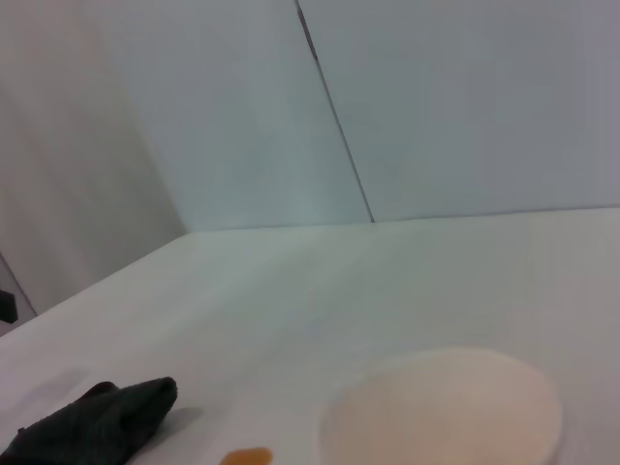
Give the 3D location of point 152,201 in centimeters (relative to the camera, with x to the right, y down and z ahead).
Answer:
(-33.0, -6.8, 118.6)

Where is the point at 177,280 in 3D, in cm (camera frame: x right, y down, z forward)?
(-16.0, 5.3, 67.8)

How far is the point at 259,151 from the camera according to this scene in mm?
691

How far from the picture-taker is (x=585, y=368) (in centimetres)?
29.3

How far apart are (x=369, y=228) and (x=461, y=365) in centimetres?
29.6

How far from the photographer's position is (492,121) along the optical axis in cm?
47.5

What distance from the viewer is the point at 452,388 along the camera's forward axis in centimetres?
31.1

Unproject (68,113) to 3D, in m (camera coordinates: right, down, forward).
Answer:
(-0.512, -0.250, 1.223)

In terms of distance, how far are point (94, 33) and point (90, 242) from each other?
73.6 cm

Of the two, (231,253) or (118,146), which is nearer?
(231,253)

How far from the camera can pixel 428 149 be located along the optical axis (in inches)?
20.82

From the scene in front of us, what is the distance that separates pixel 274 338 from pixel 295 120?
267 millimetres

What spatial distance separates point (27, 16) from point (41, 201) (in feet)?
1.619

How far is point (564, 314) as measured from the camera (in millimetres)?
343

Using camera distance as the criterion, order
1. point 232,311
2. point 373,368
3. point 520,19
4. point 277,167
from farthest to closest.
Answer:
1. point 277,167
2. point 232,311
3. point 520,19
4. point 373,368

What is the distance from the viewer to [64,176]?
53.35 inches

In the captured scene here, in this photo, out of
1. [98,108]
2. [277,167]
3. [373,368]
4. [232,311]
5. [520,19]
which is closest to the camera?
[373,368]

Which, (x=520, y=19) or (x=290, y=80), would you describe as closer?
(x=520, y=19)

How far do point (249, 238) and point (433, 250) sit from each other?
302 millimetres

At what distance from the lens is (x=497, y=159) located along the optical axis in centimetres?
48.9

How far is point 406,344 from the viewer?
1.216 feet

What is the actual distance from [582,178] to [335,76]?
0.784 ft

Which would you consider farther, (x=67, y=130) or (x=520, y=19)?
(x=67, y=130)
